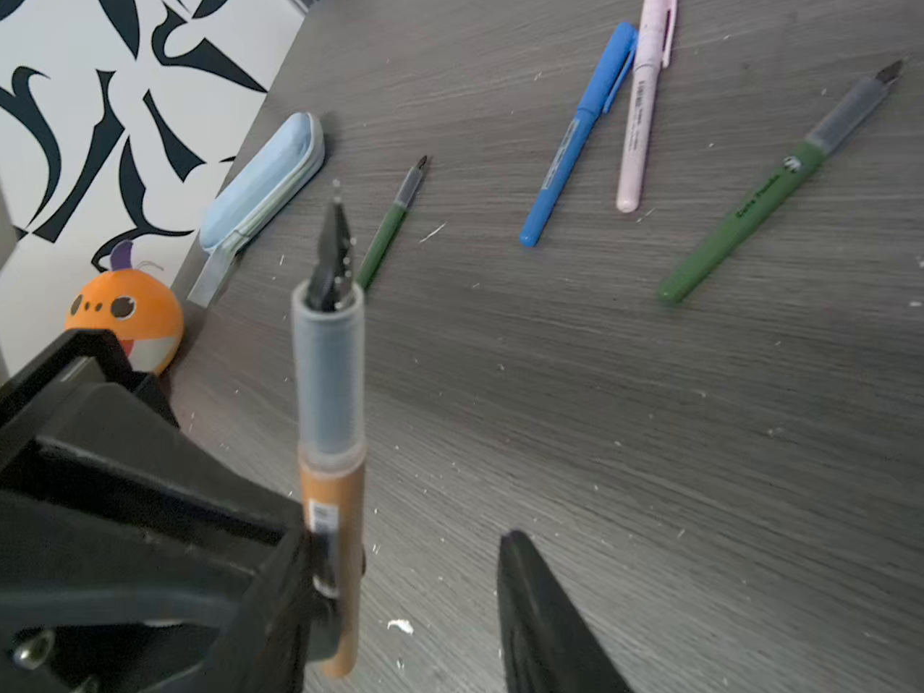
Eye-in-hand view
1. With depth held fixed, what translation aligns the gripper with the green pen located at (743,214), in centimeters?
13.9 centimetres to the right / 1.7 centimetres up
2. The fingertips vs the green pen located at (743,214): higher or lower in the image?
lower
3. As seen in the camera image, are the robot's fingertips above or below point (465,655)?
above
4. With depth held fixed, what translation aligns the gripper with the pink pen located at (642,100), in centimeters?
12.0 centimetres to the right / 5.0 centimetres up
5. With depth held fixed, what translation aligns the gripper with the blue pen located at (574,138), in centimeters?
9.1 centimetres to the right / 2.9 centimetres up
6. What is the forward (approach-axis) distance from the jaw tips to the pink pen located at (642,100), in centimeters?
around 21.0 centimetres
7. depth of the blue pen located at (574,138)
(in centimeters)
around 28.1 centimetres
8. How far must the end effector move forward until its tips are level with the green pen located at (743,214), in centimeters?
around 13.4 centimetres
